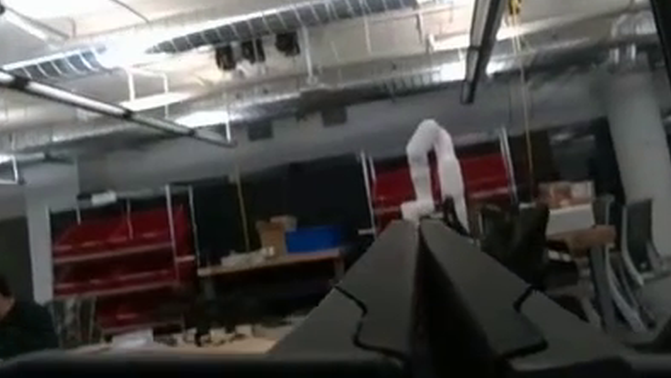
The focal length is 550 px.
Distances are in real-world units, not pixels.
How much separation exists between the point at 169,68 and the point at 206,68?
367mm

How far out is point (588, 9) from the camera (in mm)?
4812

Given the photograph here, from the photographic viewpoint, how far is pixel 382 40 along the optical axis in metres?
5.226

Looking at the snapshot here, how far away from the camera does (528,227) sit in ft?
2.072

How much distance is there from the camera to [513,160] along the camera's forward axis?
4.873 meters

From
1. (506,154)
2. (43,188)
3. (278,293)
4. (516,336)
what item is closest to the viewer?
(516,336)

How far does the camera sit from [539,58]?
5099 mm

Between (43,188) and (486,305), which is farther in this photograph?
(43,188)

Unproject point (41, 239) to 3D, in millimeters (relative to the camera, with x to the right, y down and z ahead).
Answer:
(-2783, 468, 5471)

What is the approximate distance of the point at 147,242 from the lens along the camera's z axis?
5.483 metres

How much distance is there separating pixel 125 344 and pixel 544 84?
4.132m

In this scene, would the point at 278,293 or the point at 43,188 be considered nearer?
the point at 278,293

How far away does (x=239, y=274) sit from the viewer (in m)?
5.215

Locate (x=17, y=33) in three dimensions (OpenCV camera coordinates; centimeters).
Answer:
(-264.0, -130.5, 469.4)

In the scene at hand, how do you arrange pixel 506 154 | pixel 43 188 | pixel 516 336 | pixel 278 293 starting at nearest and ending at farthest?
pixel 516 336 < pixel 506 154 < pixel 278 293 < pixel 43 188

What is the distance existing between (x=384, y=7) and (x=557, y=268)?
402.1 cm

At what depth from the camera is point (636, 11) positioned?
16.340 ft

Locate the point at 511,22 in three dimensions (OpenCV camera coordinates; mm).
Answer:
(1640, -1545, 4941)

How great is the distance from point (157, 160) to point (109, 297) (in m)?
1.339

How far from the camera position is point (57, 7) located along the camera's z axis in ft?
14.546

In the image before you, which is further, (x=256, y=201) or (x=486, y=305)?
(x=256, y=201)

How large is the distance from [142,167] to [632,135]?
4.704m

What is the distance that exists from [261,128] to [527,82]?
2.607 metres
